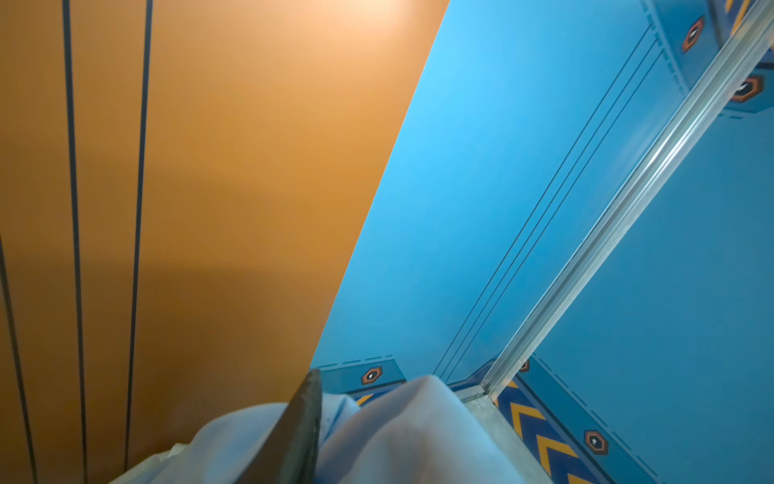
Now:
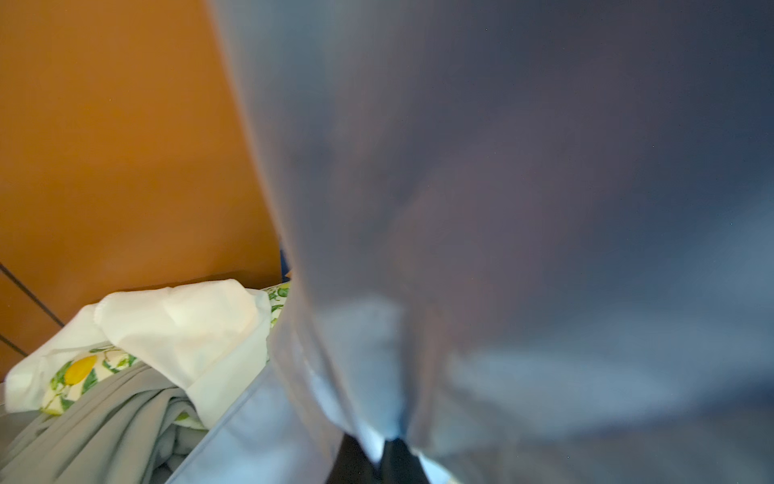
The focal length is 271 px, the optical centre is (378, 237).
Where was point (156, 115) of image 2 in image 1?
[261, 344]
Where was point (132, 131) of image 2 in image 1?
[245, 352]
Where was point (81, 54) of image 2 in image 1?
[244, 324]
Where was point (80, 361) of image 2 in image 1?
out of view
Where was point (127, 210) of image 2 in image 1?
[216, 391]
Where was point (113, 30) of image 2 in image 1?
[264, 314]
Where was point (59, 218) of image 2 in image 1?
[178, 396]
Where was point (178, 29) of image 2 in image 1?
[292, 311]
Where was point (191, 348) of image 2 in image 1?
out of view
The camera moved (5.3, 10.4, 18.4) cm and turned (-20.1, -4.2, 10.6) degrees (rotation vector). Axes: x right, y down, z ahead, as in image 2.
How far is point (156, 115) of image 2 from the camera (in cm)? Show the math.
In image 1: (261, 344)
Lens distortion: small
Without the rotation = (261, 344) rotated by (20.1, 4.2, -10.6) degrees = (303, 259)
Disparity in x = 303 − 156 = 147 px
Pixels from centre = 303 − 378 = -75 px
Depth = (focal length × move right − pixels from centre × move ahead) ÷ disparity = (271 × 5.3 − (-75) × 18.4) ÷ 147 = (1436.3 − (-1380)) ÷ 147 = 2816.3 ÷ 147 = 19.2 cm
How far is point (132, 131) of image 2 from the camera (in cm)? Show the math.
In image 1: (245, 352)
Lens distortion: small, but non-square pixels can throw off triangulation
Depth by eye ≈ 19.4 cm
